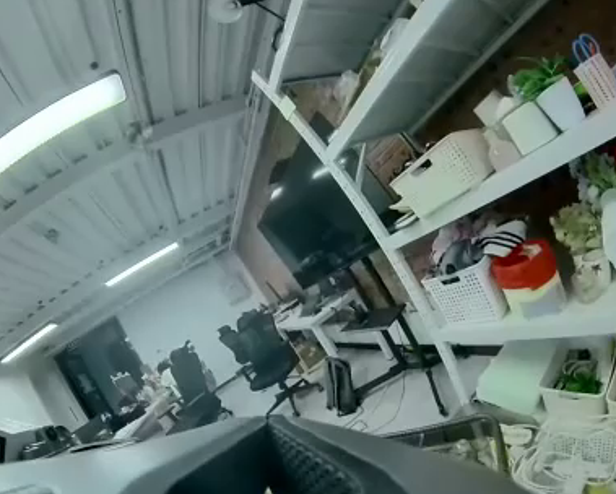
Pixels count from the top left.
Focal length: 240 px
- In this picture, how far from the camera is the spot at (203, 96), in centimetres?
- 193.9 centimetres
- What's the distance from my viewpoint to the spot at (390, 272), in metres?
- 1.931 metres
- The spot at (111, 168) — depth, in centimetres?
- 160.4 centimetres
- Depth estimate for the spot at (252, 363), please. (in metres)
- 2.429 metres
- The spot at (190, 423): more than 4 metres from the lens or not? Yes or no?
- no
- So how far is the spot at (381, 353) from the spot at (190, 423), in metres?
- 1.971 metres
